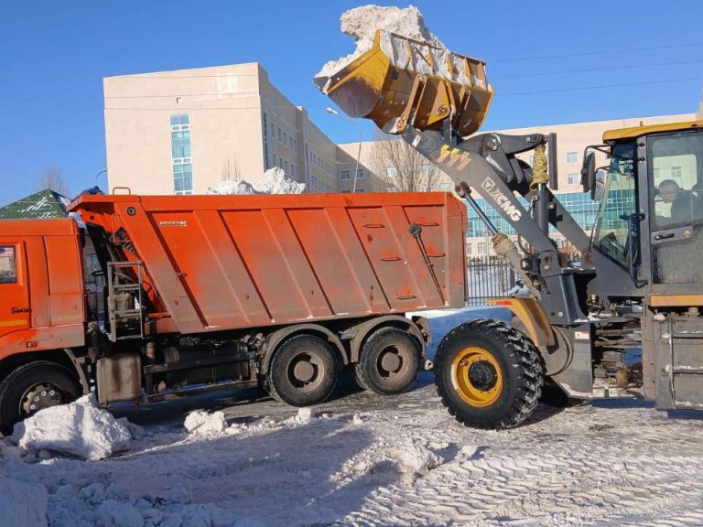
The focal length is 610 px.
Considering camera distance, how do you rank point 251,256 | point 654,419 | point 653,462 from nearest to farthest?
point 653,462 < point 654,419 < point 251,256

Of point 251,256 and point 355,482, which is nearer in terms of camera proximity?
point 355,482

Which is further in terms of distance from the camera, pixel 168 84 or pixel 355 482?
pixel 168 84

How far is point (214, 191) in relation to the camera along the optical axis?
891 inches

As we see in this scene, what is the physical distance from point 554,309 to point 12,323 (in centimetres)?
624

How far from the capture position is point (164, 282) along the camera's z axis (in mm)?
7827

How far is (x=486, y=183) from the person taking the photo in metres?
7.28

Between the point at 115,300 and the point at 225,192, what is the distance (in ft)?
47.9

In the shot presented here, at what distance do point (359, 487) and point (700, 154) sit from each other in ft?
14.9

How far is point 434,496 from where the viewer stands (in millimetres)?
4929

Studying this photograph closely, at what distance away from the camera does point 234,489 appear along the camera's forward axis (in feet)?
17.2

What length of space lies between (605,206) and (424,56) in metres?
2.69

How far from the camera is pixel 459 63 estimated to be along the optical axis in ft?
25.0

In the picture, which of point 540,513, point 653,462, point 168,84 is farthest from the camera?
point 168,84

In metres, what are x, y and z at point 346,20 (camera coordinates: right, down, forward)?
(-0.06, -2.94, 7.43)

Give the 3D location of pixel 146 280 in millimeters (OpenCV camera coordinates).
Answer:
(-2663, 220, 7870)

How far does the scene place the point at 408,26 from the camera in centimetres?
738

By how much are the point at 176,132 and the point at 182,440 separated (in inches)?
1632

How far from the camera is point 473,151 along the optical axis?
7.48 m

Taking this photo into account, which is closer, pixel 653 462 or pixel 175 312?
pixel 653 462

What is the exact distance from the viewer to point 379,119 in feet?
24.7

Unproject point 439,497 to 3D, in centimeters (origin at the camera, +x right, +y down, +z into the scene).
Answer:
(70, 185, 491)

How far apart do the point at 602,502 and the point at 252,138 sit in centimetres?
4213
